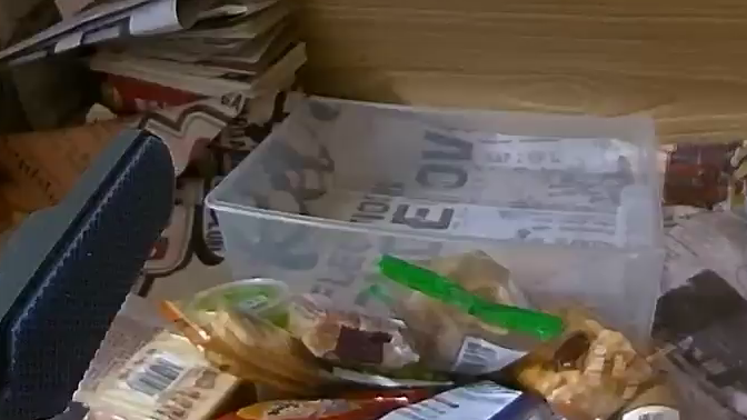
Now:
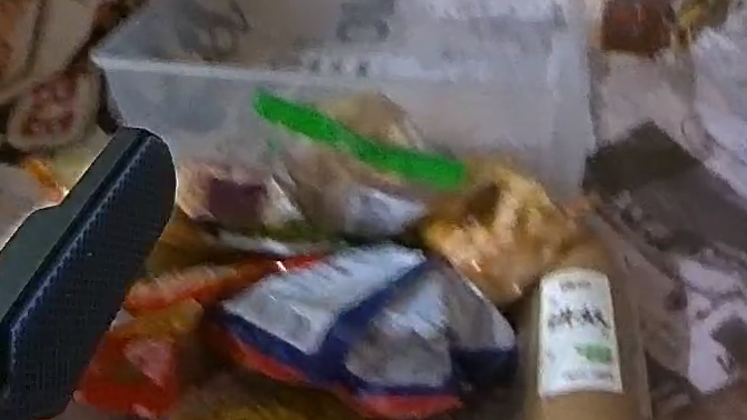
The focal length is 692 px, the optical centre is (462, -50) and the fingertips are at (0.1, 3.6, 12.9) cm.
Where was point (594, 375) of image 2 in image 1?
out of view
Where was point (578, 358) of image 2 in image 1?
out of view
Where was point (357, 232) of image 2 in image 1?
[459, 372]
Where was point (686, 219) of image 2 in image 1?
[740, 357]
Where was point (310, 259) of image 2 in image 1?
[420, 394]
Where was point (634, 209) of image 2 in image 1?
[695, 350]
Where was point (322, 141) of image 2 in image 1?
[436, 297]
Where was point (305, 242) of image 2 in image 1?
[411, 379]
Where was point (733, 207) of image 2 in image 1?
out of view
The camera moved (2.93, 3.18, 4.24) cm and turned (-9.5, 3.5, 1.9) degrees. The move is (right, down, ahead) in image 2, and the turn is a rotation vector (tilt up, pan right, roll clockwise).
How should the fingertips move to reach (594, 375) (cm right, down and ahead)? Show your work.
Same point in image 1: out of view, so can't triangulate
Estimated depth ≈ 17.9 cm
Right of the camera ≈ 4.0 cm
Down from the camera ≈ 12.9 cm
From the fingertips = (right, down, depth) − fingertips = (4.0, 12.9, 17.9) − (0.1, 3.6, 12.9) = (3.9, 9.3, 5.0) cm
Between the fingers? no
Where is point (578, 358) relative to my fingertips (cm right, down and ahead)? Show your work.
Same point in image 1: out of view, so can't triangulate
Estimated depth ≈ 18.6 cm
Right of the camera ≈ 3.6 cm
Down from the camera ≈ 12.7 cm
From the fingertips = (right, down, depth) − fingertips = (3.6, 12.7, 18.6) − (0.1, 3.6, 12.9) = (3.5, 9.1, 5.7) cm
Between the fingers? no
